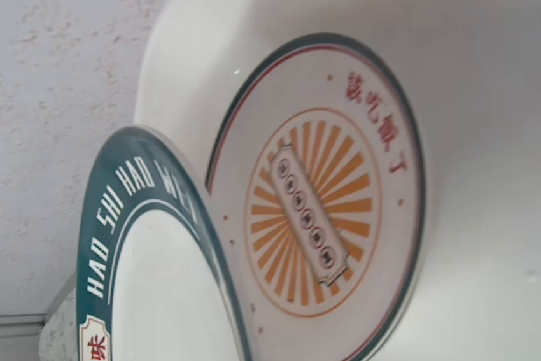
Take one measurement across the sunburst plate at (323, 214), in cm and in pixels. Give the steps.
Real span: about 17.5 cm
Edge pixels: (282, 47), (366, 359)
Apparent span = sqrt((366 - 282)^2 + (359 - 47)^2) = 323 px
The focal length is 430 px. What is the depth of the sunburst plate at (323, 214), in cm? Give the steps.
Distance from the camera = focal length * real span / apparent span = 430 * 17.5 / 323 = 23.3 cm
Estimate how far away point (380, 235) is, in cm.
20.2
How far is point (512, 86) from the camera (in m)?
0.178
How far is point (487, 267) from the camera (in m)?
0.181
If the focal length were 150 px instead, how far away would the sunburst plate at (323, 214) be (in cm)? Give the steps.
Distance from the camera = focal length * real span / apparent span = 150 * 17.5 / 323 = 8.1 cm
